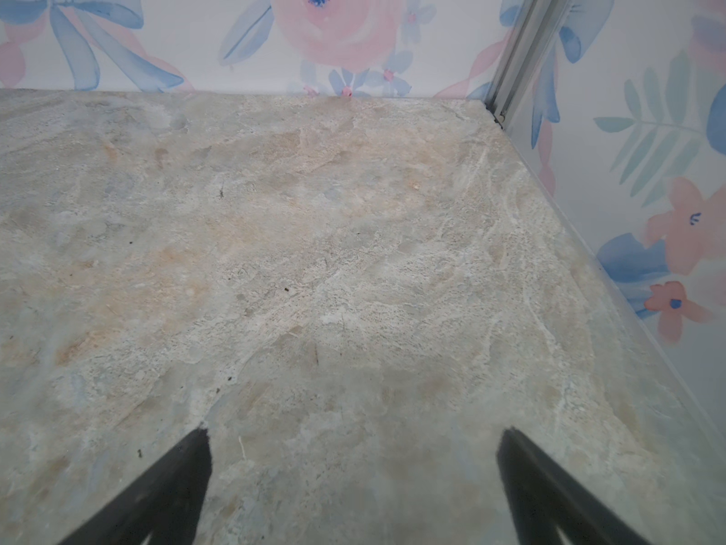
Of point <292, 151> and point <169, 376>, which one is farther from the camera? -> Point <292, 151>.
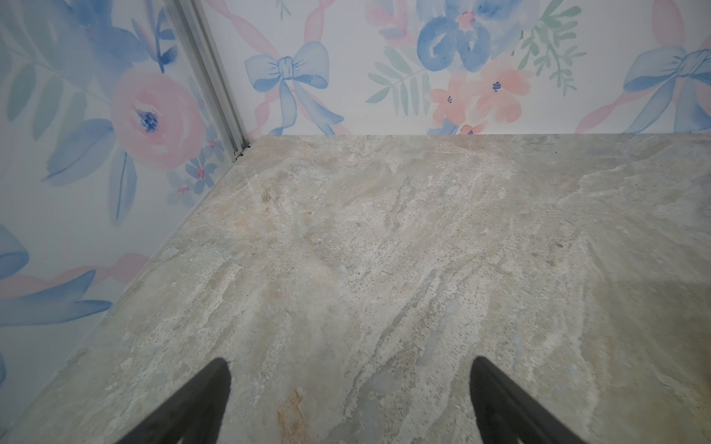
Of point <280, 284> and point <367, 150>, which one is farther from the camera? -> Point <367, 150>.
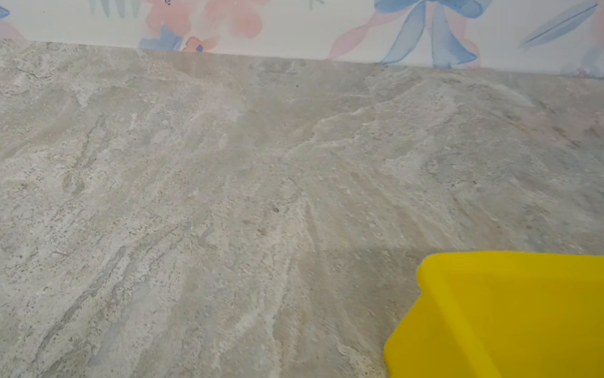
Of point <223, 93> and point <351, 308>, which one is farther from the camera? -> Point <223, 93>.
